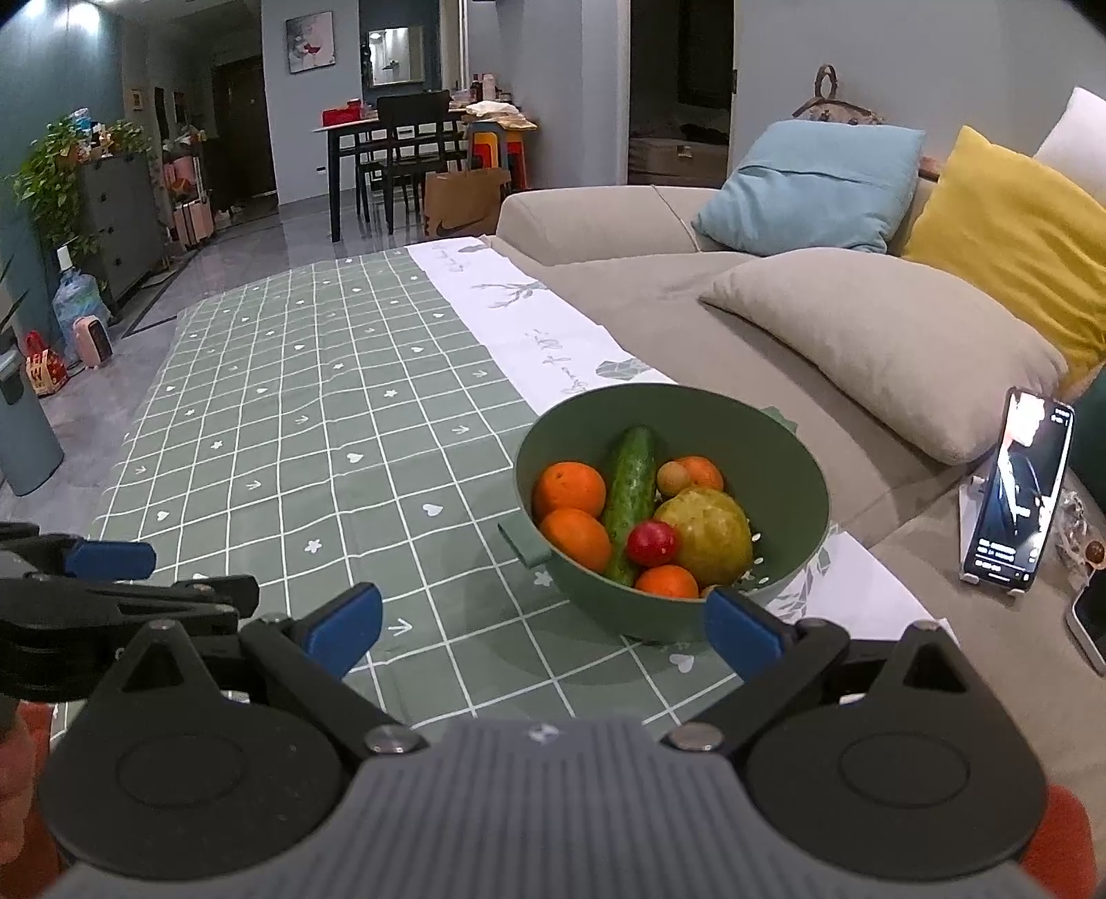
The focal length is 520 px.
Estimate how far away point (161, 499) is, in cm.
39.5
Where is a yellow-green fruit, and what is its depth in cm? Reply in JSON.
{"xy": [711, 536], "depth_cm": 29.2}
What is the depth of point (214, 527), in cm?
36.9
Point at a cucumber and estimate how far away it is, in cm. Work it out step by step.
Pixel: (632, 484)
Opposite edges: (606, 502), (654, 508)
Size in pixels = √((654 - 606)² + (508 - 502)²) = 48 px
True size ≈ 3.2 cm
Distance = focal length · true size / size in pixels = 520 · 3.2 / 48 = 34.7 cm
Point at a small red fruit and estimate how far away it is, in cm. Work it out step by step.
Pixel: (652, 543)
Opposite edges: (626, 548), (677, 538)
Size in pixels = √((677 - 626)² + (548 - 538)²) = 52 px
True size ≈ 3.0 cm
Distance = focal length · true size / size in pixels = 520 · 3.0 / 52 = 30.0 cm
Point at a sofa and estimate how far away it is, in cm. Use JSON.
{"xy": [622, 220], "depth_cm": 97.6}
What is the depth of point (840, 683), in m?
0.070
